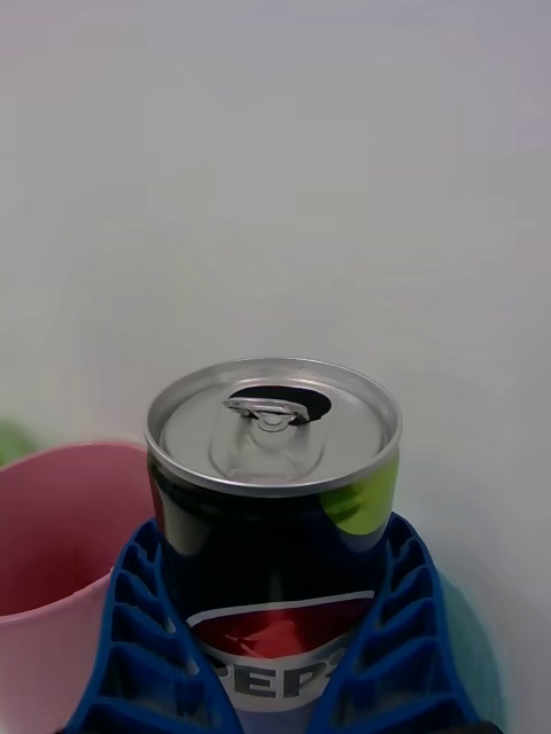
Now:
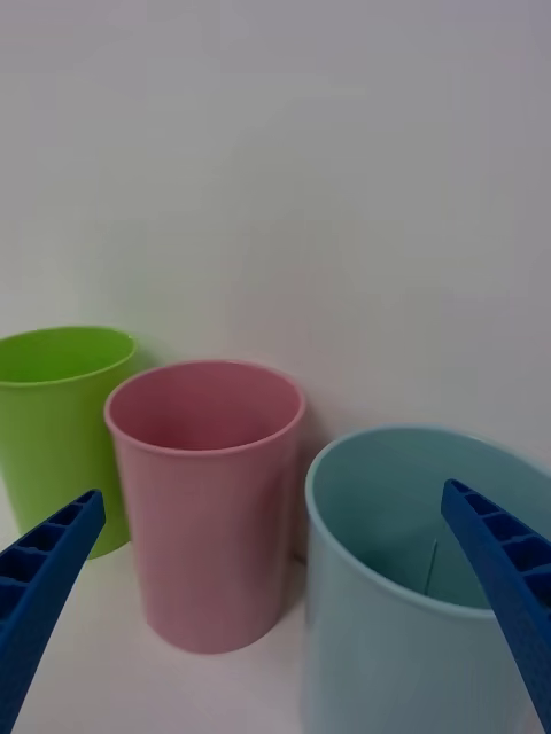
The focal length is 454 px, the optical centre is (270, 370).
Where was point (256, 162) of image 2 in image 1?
[71, 210]
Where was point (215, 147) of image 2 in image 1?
[22, 195]
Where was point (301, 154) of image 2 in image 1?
[117, 198]
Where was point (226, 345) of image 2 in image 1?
[92, 422]
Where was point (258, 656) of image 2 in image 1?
out of view
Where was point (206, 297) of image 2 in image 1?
[58, 370]
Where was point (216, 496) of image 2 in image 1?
[56, 654]
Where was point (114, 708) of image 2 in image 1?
out of view
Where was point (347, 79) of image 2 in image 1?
[146, 101]
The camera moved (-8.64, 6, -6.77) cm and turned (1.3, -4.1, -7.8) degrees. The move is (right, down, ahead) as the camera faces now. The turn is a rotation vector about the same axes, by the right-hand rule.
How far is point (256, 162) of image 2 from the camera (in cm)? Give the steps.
Match in image 1: (71, 210)
Lens distortion: small
With the camera's turn undone = (71, 210) rotated by (-1.3, 4.1, 7.8) degrees = (132, 203)
Shift in x = 132 - 256 = -124 px
Pixels from centre = 132 - 270 = -138 px
Depth = (focal length · move right - pixels from centre · move ahead) / shift = (454 · (-8.64) - (-138) · (-6.77)) / (-124) = (-3922.56 - 934.26) / (-124) = -4856.82 / (-124) = 39.2 cm
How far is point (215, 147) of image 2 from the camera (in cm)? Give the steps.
Match in image 1: (22, 195)
Lens distortion: small
With the camera's turn undone = (22, 195) rotated by (-1.3, 4.1, 7.8) degrees = (88, 184)
Shift in x = 88 - 215 = -127 px
Pixels from centre = 88 - 270 = -182 px
Depth = (focal length · move right - pixels from centre · move ahead) / shift = (454 · (-8.64) - (-182) · (-6.77)) / (-127) = (-3922.56 - 1232.14) / (-127) = -5154.7 / (-127) = 40.6 cm
